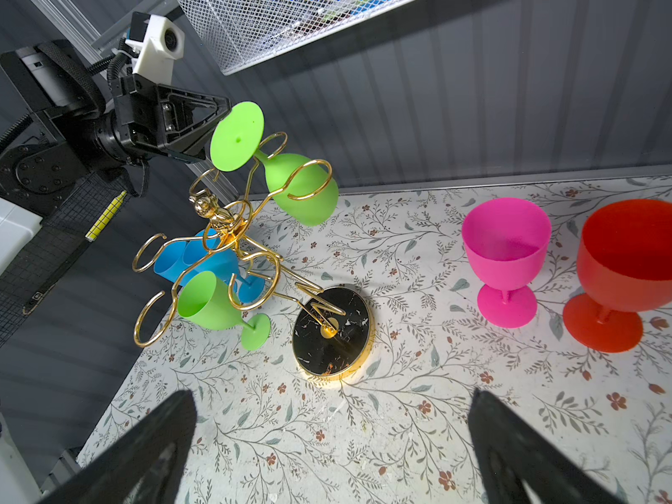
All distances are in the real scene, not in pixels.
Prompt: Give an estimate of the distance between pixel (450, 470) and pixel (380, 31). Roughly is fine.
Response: approx 23 in

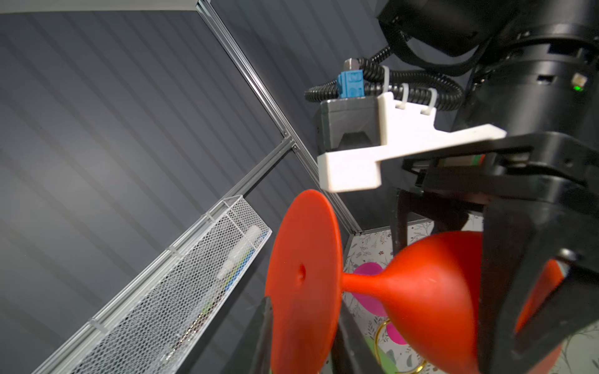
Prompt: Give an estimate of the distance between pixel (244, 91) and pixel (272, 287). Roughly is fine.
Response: approx 29 in

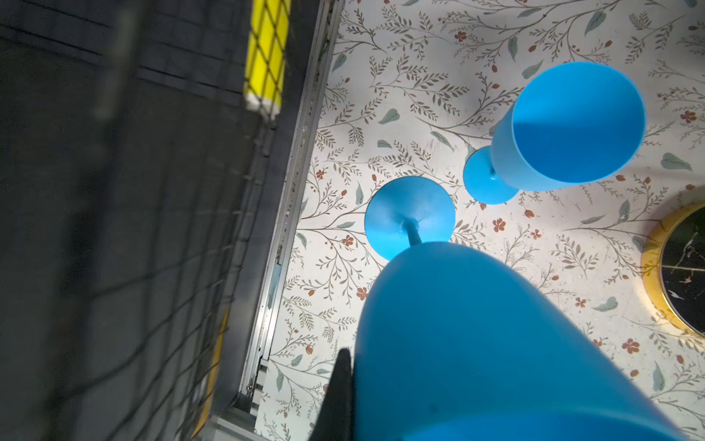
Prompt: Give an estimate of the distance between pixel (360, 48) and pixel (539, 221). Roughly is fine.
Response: approx 14 in

